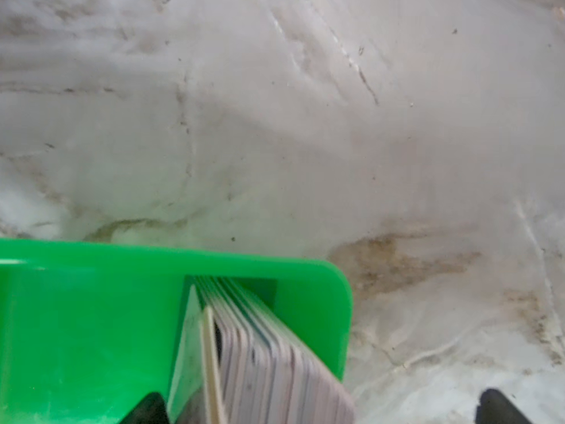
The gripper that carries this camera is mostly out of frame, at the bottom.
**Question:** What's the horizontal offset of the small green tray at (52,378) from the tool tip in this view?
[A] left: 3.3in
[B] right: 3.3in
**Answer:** A

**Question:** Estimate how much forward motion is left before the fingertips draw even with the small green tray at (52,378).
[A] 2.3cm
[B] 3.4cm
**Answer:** A

